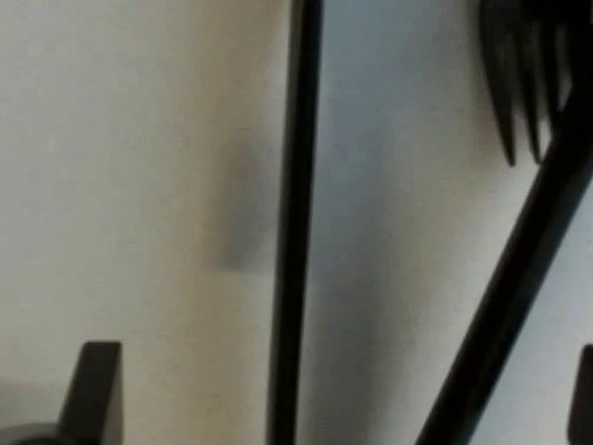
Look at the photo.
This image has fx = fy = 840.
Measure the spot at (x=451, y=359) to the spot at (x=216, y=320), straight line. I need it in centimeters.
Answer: 5.4 centimetres
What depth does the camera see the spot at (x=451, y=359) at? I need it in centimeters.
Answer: 19.2 centimetres
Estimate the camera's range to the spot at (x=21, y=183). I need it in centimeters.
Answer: 16.9 centimetres
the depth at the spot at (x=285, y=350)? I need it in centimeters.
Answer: 18.3 centimetres
